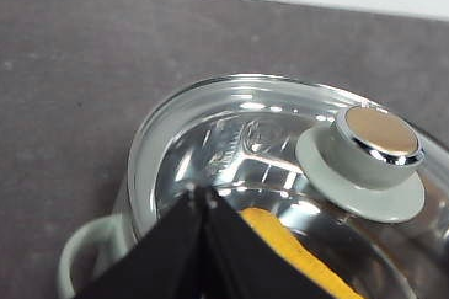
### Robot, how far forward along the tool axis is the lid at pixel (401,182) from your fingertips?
Approximately 13.3 centimeters.

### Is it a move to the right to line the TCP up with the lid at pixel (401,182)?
Yes.

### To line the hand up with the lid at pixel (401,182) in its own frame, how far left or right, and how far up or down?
10.1 centimeters to the right and 7.0 centimeters down.

